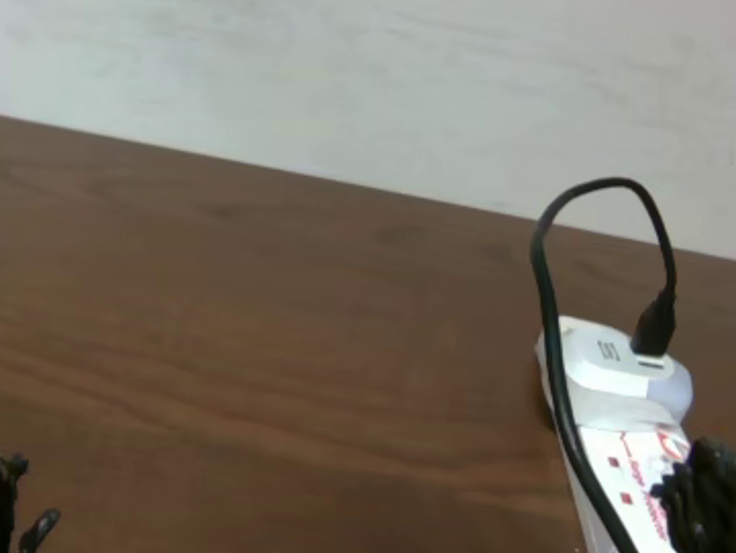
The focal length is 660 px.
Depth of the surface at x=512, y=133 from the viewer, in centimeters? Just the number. 58.5
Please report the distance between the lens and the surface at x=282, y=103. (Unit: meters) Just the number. 0.589
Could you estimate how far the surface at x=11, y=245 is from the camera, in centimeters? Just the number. 43.4
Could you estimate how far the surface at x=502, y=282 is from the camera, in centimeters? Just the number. 49.4
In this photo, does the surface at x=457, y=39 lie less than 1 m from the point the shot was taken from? yep
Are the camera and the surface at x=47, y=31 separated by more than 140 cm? nope
